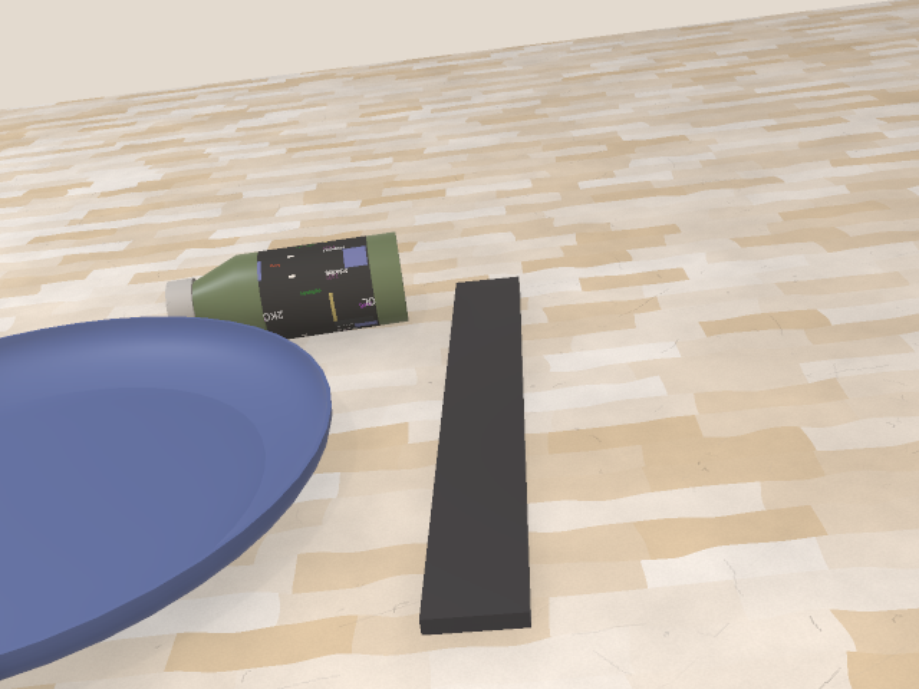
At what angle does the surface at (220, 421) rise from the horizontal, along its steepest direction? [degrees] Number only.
0

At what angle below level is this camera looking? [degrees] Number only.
25

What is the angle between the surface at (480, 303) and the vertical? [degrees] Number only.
90

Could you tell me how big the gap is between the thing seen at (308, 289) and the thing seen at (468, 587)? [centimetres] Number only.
2.3

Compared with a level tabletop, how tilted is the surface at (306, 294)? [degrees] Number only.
75

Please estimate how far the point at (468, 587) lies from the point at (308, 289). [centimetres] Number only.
22.9

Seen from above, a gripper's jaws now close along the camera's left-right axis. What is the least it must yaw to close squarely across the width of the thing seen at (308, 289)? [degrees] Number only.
88

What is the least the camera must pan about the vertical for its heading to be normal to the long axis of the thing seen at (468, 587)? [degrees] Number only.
88

